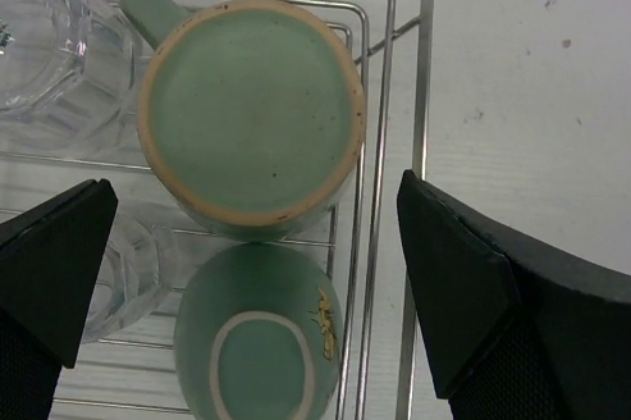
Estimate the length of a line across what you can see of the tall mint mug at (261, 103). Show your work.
Physical span: about 7.1 cm
Edge pixels: (136, 121), (361, 90)
Span in the image = sqrt((361 - 136)^2 + (121 - 90)^2) = 227 px
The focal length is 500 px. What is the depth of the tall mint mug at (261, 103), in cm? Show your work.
Depth = focal length * physical span / span in the image = 500 * 7.1 / 227 = 15.6 cm
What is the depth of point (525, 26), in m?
0.296
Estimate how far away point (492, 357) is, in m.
0.087
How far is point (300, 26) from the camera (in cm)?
15.7
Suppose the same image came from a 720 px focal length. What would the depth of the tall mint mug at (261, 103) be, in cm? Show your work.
Depth = focal length * physical span / span in the image = 720 * 7.1 / 227 = 22.5 cm
